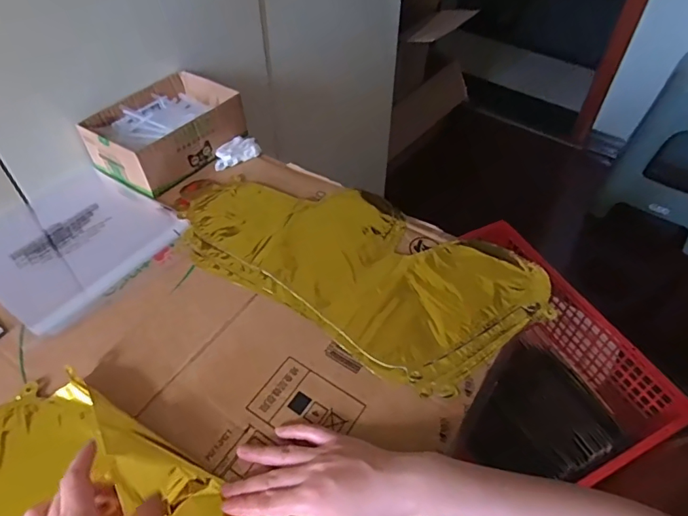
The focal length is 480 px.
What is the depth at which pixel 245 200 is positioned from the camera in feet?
2.045

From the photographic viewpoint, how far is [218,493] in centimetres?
39.2

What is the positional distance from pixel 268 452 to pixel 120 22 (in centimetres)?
60.9

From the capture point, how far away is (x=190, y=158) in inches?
25.82

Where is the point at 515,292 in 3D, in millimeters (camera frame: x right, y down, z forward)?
(190, 38, 537)

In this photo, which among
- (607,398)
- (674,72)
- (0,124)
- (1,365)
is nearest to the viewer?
(1,365)

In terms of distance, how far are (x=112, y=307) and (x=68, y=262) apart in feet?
0.320

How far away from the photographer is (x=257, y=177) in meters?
0.678

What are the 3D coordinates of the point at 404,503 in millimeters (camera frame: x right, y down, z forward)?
(43, 176, 347)

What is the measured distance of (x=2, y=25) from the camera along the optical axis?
1.944ft

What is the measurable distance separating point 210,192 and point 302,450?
37.1cm

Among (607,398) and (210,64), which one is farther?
(607,398)

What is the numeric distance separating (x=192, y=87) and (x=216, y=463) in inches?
21.84

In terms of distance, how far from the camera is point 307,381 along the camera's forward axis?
0.463 meters

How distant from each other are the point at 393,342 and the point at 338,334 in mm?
56

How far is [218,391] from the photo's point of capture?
458 millimetres

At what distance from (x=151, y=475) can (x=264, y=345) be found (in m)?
0.151

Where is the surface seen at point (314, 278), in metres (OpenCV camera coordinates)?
(-0.033, 0.023, 0.536)

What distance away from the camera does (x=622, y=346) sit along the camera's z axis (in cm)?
81.8

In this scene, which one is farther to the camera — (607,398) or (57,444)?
(607,398)

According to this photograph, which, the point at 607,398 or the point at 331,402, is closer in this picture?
the point at 331,402

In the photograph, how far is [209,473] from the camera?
0.403m

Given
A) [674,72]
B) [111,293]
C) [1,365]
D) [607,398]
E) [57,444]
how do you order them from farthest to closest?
[674,72] > [607,398] > [111,293] > [1,365] > [57,444]
